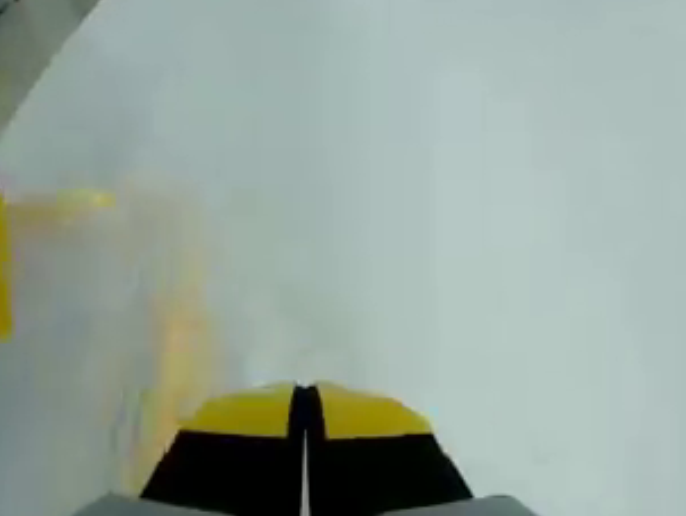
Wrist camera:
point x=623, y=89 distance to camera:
17.1cm
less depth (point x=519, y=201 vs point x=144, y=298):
point x=519, y=201
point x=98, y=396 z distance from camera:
17.9cm
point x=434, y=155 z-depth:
18.6cm
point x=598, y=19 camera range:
19.2cm
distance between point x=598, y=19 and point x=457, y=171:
11.6cm
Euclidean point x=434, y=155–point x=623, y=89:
9.0cm
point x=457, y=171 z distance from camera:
18.0cm
